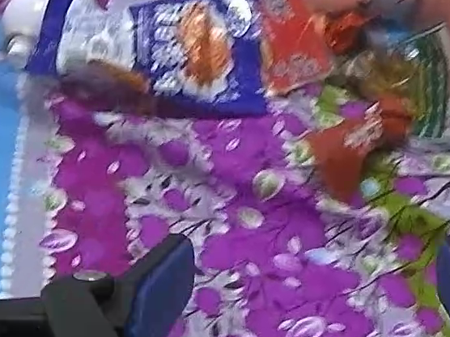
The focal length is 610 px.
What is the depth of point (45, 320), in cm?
8.5
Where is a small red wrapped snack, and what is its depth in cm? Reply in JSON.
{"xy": [351, 149], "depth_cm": 39.4}
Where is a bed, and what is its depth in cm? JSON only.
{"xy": [238, 246], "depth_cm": 36.4}
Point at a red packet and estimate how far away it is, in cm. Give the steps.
Pixel: (290, 28)
Edge pixels: (261, 34), (325, 18)
Apparent size = √((325 − 261)² + (34 − 18)²) = 66 px
Real size ≈ 5.4 cm
Depth = focal length × real size ÷ apparent size = 610 × 5.4 ÷ 66 = 49.9 cm
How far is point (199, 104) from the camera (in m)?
0.437
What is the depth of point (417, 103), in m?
0.507
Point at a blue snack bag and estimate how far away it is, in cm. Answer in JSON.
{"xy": [189, 52], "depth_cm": 45.2}
